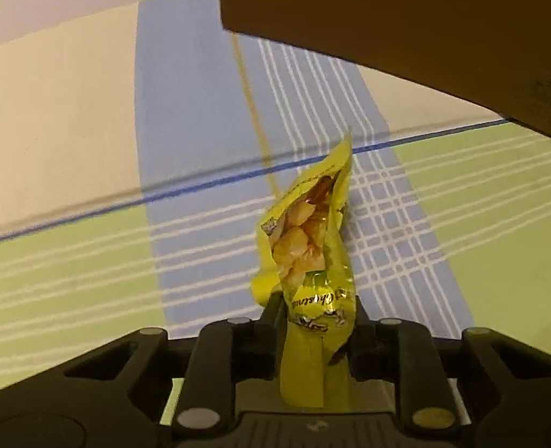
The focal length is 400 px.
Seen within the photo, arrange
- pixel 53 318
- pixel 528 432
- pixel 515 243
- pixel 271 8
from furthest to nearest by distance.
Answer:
pixel 271 8 → pixel 515 243 → pixel 53 318 → pixel 528 432

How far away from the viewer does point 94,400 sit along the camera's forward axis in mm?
64

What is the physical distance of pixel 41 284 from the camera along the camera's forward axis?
0.589 feet

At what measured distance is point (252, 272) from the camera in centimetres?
18.8

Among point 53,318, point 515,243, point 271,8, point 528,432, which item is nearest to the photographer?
point 528,432

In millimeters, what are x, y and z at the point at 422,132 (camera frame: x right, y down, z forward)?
(88, -55, 227)

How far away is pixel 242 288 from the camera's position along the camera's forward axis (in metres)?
0.185

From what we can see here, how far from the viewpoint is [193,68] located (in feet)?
0.781

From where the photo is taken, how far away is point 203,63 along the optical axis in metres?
0.240

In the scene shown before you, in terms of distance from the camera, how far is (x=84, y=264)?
7.31 inches

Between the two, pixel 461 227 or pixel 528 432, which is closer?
pixel 528 432

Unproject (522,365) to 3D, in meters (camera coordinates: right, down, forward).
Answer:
(0.056, 0.034, 0.076)

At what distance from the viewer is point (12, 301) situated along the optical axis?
0.573ft

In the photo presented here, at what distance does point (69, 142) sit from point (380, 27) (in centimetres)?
20.2

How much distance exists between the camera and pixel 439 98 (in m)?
0.239

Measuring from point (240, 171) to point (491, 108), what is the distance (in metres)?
0.175

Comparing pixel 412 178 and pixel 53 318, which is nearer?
pixel 53 318

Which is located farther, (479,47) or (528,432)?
(479,47)

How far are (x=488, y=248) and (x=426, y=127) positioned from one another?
8.3cm

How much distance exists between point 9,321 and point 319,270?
161 mm

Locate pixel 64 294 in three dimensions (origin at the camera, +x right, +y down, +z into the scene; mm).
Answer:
(-106, 35, 179)

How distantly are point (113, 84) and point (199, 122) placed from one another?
0.069 m
